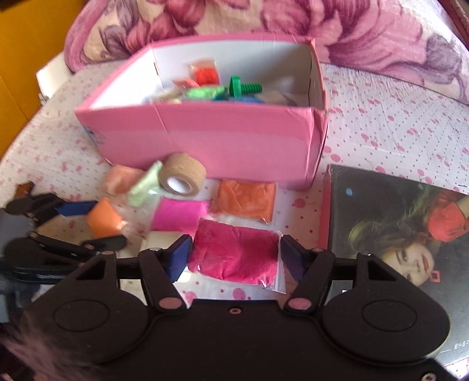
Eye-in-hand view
**Would the pink box at pixel x=251, y=142 take up less room on the table than the tan tape roll?**
No.

**Would a sleeve tailored to the tan tape roll be too loose on the pink box at pixel x=251, y=142?**
No.

